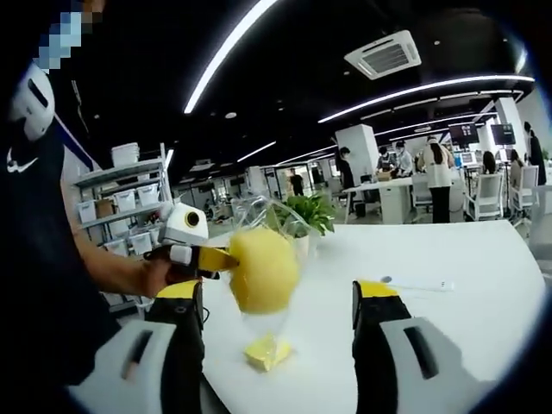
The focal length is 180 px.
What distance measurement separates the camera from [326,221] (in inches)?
33.66

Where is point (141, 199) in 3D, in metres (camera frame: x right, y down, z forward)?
(-1.663, -0.053, 1.766)

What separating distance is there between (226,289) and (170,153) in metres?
4.697

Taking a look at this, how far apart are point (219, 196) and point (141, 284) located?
19.216 ft

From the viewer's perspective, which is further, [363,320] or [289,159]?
[289,159]

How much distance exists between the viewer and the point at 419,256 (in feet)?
1.795

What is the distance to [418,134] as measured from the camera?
4.464 metres

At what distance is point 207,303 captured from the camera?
0.616m

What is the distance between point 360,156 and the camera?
4.838 m

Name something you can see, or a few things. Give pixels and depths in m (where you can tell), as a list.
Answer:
- white table (457, 267)
- rounded yellow block (263, 270): 0.134 m
- potted plant (306, 216): 0.818 m

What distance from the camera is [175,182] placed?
17.014 ft

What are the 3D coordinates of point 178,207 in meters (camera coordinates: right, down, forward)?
(-0.160, 0.006, 0.262)

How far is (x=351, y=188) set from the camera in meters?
3.430

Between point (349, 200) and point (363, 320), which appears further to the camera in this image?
point (349, 200)

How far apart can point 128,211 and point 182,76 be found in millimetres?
1912

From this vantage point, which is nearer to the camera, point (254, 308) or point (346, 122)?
point (254, 308)

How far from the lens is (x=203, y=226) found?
28.0 cm

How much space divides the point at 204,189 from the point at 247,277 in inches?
234.92
